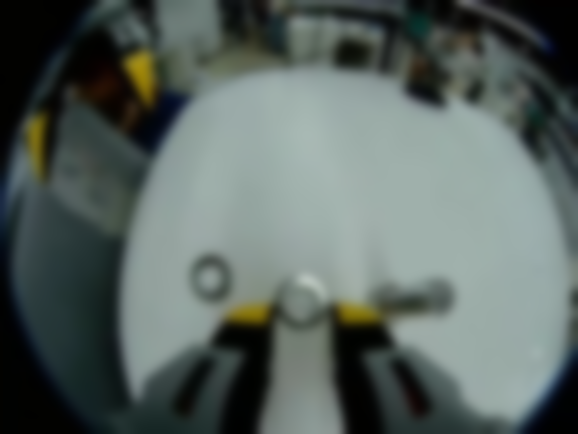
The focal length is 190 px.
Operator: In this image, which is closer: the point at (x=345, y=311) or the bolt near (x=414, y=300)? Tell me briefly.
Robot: Going with the bolt near (x=414, y=300).
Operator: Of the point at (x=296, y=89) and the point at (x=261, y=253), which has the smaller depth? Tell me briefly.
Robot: The point at (x=261, y=253) is the nearer one.
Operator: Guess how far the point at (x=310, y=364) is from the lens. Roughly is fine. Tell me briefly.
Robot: That's 10 centimetres.
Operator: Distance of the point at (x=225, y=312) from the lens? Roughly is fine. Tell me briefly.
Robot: Close to 12 centimetres.
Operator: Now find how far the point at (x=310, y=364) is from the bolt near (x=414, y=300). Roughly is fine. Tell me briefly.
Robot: Roughly 8 centimetres.
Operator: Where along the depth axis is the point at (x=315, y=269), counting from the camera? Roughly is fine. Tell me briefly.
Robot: It's 13 centimetres away.
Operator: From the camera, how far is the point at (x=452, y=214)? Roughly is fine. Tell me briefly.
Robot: Around 15 centimetres.
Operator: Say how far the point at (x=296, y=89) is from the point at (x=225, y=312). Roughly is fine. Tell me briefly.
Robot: Looks like 31 centimetres.
